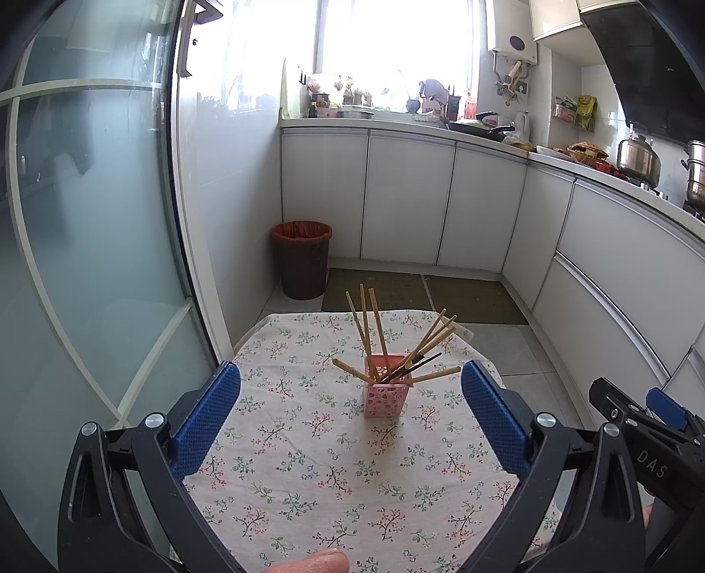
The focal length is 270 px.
1. What distance separates the pink holder @ [386, 397] from the camera?
[a] 112.2 cm
[b] 69.4 cm
[c] 42.9 cm
[d] 26.5 cm
[c] 42.9 cm
2. What distance separates the counter @ [309, 463] from the camera?
[a] 37.3 cm
[b] 25.7 cm
[a] 37.3 cm
3. What distance separates the spot at pixel [290, 143] from the camera?
[a] 19.8 cm
[b] 61.9 cm
[c] 35.0 cm
[d] 109.6 cm
[d] 109.6 cm
4. What distance separates the spot at pixel [410, 165] from the camera?
[a] 238.4 cm
[b] 112.5 cm
[b] 112.5 cm
